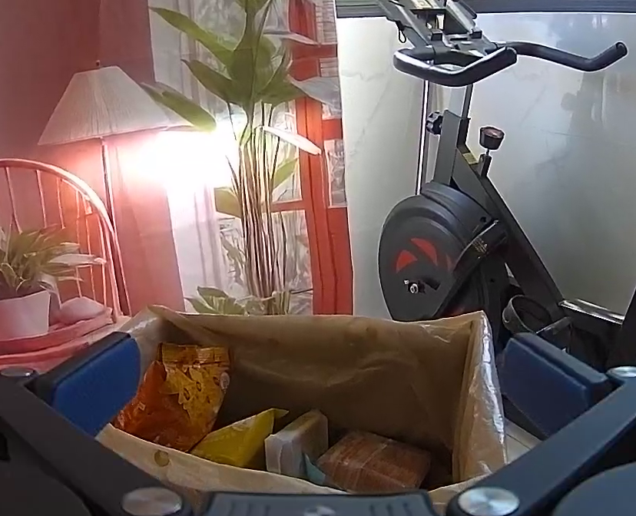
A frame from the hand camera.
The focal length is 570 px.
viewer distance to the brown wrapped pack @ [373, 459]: 440 mm
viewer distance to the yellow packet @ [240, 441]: 427 mm
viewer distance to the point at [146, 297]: 1099 mm
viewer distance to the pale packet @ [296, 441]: 434 mm
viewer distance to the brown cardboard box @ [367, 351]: 479 mm
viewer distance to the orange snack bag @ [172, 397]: 415 mm
